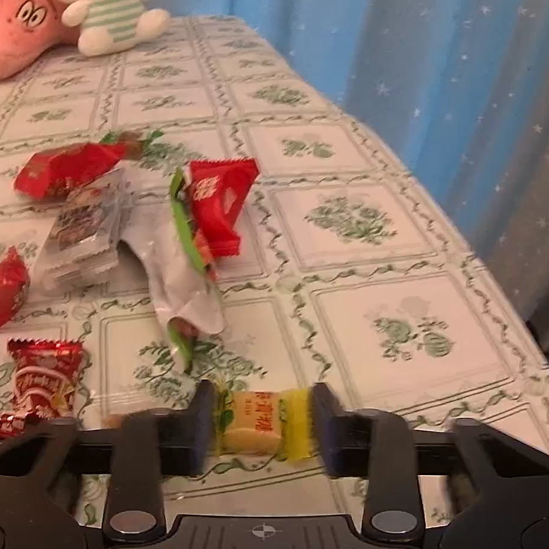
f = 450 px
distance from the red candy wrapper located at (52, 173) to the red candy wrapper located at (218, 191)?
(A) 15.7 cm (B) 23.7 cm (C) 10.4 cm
C
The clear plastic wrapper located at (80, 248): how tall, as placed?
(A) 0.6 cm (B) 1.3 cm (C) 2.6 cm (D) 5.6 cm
C
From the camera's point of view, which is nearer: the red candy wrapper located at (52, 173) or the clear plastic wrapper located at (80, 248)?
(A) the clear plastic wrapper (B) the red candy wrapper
A
